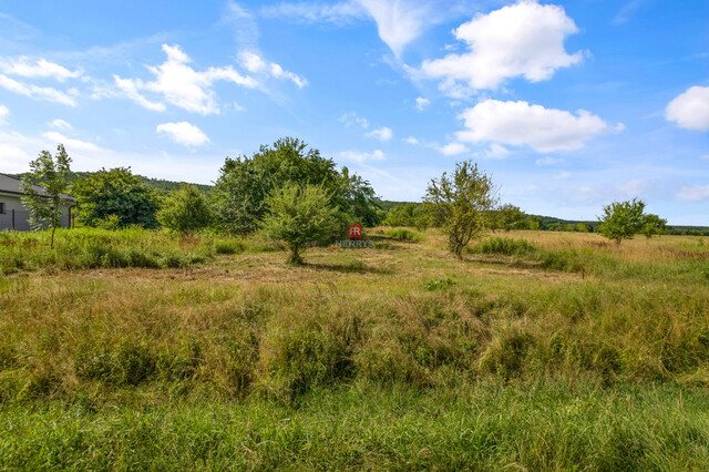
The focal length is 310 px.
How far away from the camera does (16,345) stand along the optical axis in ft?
16.4

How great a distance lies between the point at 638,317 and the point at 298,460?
22.9ft

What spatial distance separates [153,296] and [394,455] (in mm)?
5736

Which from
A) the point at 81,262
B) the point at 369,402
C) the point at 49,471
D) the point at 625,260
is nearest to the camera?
the point at 49,471

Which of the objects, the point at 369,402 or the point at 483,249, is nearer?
the point at 369,402

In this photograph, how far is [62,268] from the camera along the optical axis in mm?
9883

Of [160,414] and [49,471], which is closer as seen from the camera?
[49,471]

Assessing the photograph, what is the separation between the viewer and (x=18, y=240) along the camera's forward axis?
11.5 m

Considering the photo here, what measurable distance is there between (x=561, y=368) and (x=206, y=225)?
23.6m

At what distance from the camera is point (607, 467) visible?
2.88 m

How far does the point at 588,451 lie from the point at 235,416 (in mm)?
3699

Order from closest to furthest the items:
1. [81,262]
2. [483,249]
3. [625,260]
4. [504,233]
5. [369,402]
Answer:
[369,402] < [81,262] < [625,260] < [483,249] < [504,233]

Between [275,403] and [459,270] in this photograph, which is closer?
[275,403]

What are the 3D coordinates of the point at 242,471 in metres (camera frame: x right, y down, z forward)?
(-0.99, 2.08, 2.74)

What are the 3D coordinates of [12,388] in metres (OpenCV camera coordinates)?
(-4.93, 2.20, 4.48)

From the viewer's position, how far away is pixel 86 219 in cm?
2602

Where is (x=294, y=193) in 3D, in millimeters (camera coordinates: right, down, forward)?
(-2630, -1858, 13508)

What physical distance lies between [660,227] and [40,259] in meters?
39.1

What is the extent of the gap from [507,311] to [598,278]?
20.3 ft

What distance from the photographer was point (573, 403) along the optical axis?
3953mm

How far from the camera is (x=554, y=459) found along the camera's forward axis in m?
2.80

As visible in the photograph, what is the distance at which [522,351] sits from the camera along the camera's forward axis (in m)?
5.59

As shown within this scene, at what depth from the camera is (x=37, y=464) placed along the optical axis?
269cm
